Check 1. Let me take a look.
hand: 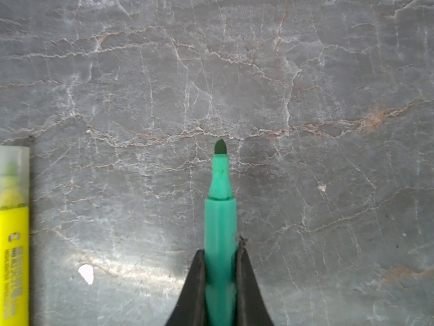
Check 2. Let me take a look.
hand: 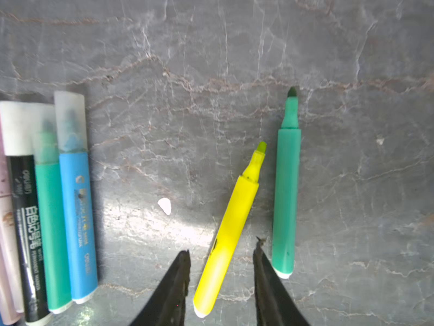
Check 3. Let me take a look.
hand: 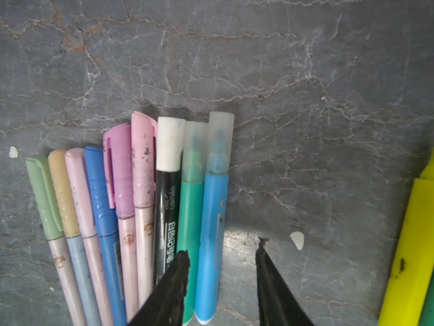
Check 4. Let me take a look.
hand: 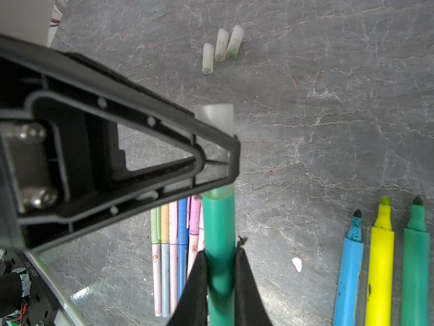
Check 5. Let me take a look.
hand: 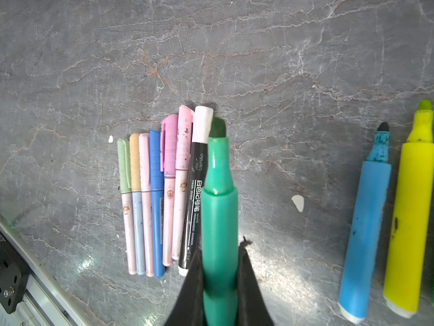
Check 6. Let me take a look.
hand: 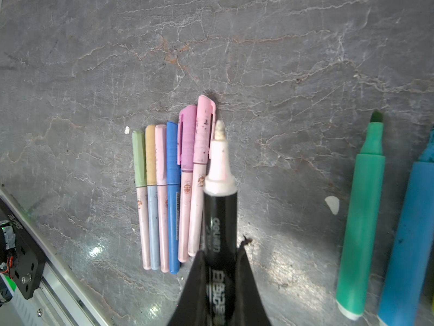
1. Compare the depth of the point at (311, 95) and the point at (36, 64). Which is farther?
point at (36, 64)
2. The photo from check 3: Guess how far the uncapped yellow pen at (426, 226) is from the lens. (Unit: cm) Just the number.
10.1
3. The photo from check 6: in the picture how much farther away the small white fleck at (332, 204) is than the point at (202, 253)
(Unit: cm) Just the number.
5.7
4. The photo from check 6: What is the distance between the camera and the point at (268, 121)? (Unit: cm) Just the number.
15.1
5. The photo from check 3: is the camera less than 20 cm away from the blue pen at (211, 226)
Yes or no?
yes
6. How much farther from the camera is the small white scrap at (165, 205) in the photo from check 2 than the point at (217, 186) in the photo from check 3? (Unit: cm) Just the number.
2.3
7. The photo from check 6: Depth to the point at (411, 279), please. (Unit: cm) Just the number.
10.6
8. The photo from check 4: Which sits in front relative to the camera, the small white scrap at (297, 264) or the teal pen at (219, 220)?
teal pen
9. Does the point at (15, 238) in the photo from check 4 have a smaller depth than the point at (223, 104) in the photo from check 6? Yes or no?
yes
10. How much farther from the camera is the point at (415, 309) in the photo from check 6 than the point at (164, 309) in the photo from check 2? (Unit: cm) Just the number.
4.4
